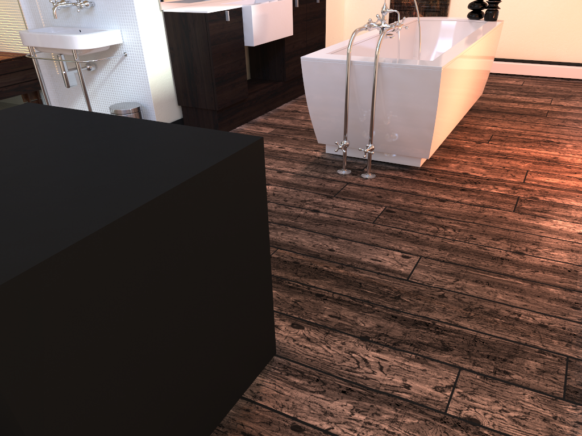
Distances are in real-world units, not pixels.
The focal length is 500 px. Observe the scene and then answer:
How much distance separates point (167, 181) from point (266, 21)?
3.15 metres

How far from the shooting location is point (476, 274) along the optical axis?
210cm

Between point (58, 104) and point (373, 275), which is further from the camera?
point (58, 104)

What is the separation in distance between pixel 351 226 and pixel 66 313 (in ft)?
5.86

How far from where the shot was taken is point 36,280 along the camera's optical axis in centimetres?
76

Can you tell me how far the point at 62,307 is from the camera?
2.70 ft

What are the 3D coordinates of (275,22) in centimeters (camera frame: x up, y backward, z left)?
(167, -391, 12)

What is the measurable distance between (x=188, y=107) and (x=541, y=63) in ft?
12.3

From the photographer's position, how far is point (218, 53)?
3.49 meters

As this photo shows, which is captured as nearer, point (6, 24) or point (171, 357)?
point (171, 357)

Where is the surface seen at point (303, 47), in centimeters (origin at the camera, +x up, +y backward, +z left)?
(173, -457, -12)

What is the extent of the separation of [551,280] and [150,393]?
1.67m

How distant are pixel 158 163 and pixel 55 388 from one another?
50 cm

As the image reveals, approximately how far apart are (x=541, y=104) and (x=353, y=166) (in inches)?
87.4

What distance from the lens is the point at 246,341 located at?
4.87 ft

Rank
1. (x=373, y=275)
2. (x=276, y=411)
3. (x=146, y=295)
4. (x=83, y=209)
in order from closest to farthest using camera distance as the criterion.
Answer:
(x=83, y=209) → (x=146, y=295) → (x=276, y=411) → (x=373, y=275)

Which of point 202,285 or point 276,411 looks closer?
point 202,285

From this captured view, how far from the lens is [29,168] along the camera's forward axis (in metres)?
1.11

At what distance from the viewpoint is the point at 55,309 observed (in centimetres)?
81

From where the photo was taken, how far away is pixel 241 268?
134cm

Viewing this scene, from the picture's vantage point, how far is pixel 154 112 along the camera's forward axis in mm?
3599

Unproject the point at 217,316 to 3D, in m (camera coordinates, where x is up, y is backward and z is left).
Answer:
(-0.20, -1.29, 0.19)

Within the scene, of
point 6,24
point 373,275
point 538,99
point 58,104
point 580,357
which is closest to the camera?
point 580,357
